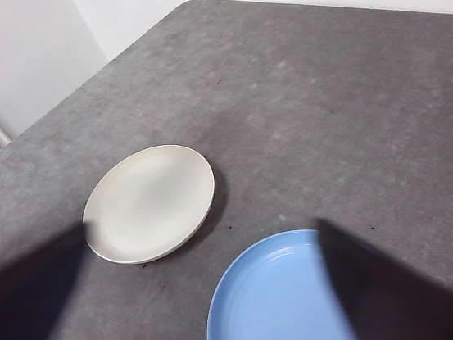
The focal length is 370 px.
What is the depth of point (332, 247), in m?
0.110
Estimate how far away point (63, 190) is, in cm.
63.4
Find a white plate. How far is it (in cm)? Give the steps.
Pixel: (151, 203)
Endpoints: (92, 250), (206, 159)
Size in pixels = √((206 - 92)² + (250 - 159)²) = 146 px
Actual size ≈ 20.0 cm
Distance from the camera = focal length · actual size / size in pixels = 370 · 20.0 / 146 = 50.7 cm
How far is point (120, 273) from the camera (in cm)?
48.5
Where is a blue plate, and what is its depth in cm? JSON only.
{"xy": [286, 295], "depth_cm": 39.2}
